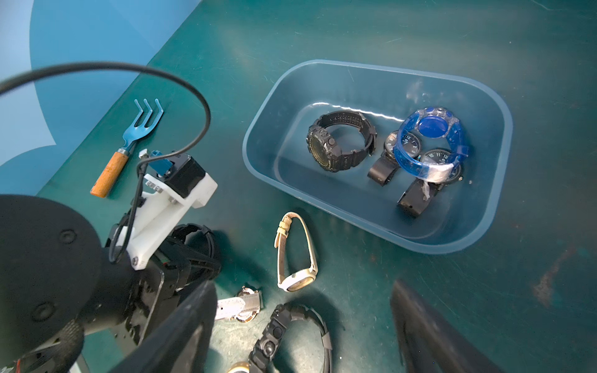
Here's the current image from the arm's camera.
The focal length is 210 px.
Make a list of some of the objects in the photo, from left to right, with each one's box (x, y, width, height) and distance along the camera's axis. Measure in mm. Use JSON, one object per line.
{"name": "blue plastic bin", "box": [243, 60, 269, 194], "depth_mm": 297}
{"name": "black wristwatch", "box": [248, 303, 84, 70], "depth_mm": 174}
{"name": "beige strap watch", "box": [274, 212, 44, 80], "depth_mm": 207}
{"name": "black wristwatch", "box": [306, 111, 71, 61], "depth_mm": 245}
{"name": "black wristwatch", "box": [368, 131, 53, 55], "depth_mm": 236}
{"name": "blue transparent watch", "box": [393, 107, 76, 76], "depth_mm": 230}
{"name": "black wristwatch", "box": [398, 148, 64, 70], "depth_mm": 216}

